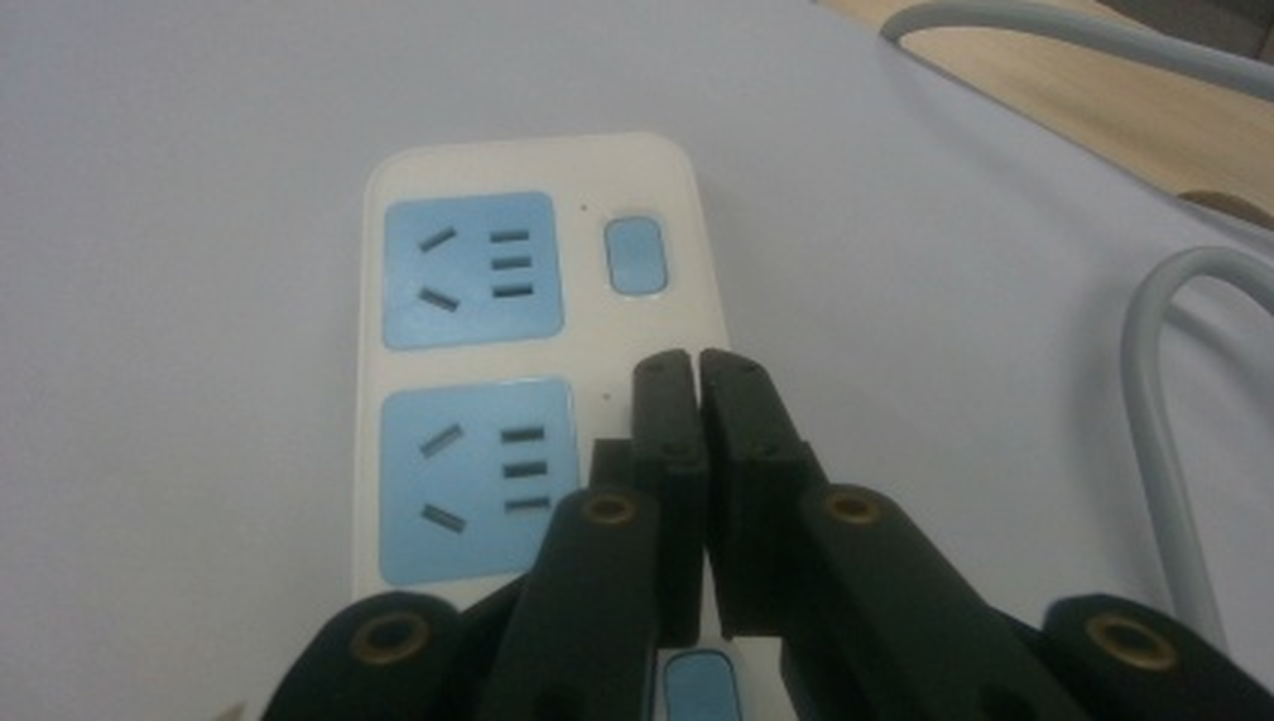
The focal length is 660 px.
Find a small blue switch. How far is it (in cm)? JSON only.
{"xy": [635, 235], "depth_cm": 13.6}
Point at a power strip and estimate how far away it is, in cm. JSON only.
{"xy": [536, 256], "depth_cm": 13.2}
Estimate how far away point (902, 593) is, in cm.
5.7
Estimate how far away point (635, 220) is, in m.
0.137
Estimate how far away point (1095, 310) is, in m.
0.169
